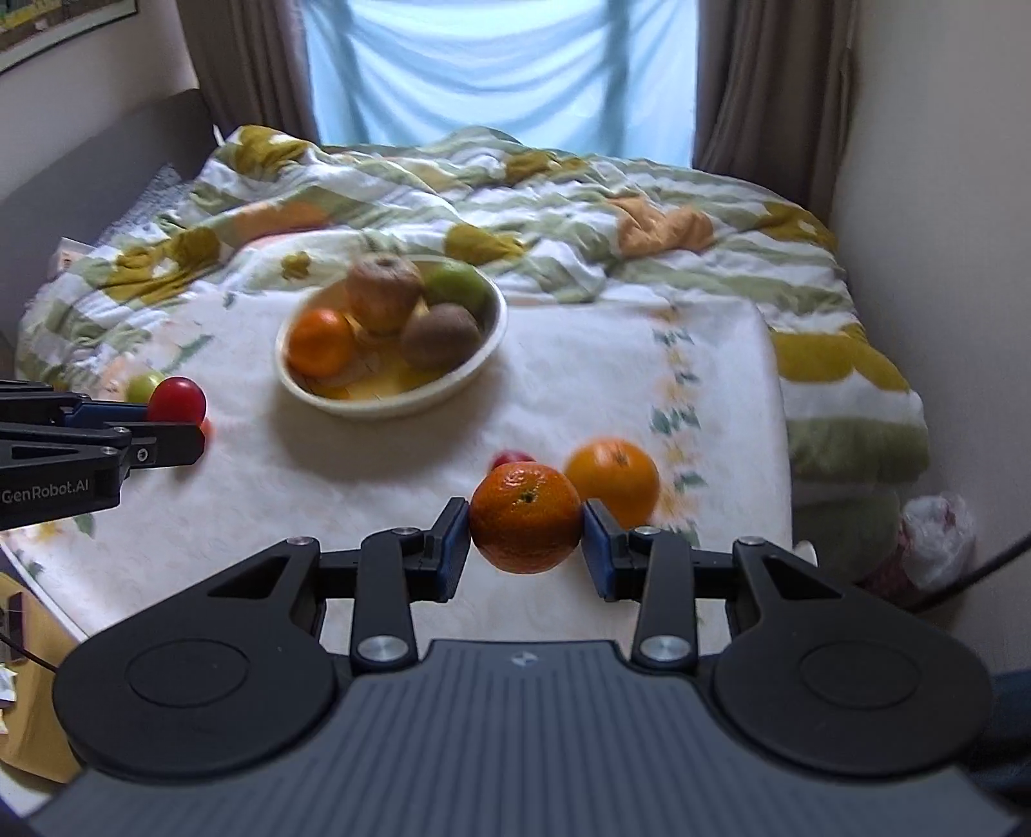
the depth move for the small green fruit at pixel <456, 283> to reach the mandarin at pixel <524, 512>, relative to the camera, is closer
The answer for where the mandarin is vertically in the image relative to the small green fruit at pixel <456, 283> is down.
